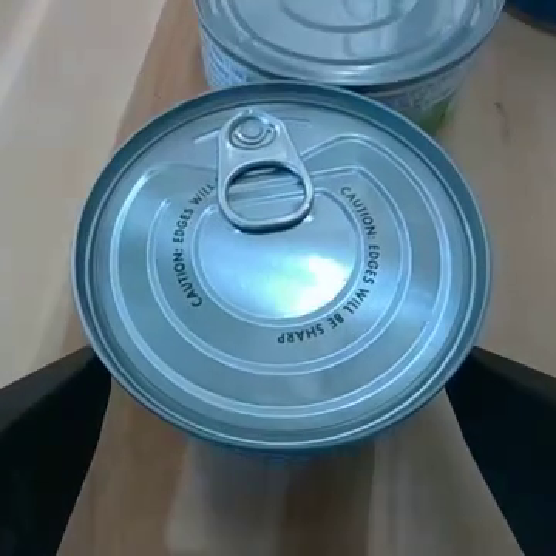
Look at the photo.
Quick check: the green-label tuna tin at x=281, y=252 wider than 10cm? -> Nope.
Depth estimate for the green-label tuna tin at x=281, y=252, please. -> 9.8cm from the camera.
